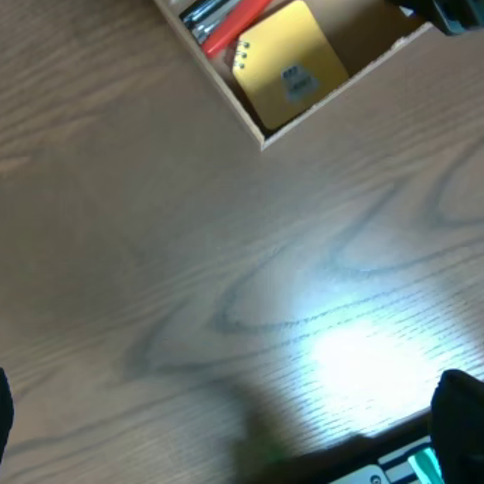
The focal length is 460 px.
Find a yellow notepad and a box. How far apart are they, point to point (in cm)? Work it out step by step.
Yellow notepad: pixel (289, 72), depth ≈ 37.5 cm
Box: pixel (368, 27), depth ≈ 37.7 cm
Gap across the image ≈ 7.6 cm
Depth gap = 37.7 - 37.5 = 0.2 cm
Distance = √(gap across the image² + depth gap²) = √(7.6² + 0.2²) = 7.6 cm
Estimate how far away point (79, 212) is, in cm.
42.0
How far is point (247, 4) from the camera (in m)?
0.37
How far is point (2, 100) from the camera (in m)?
0.41
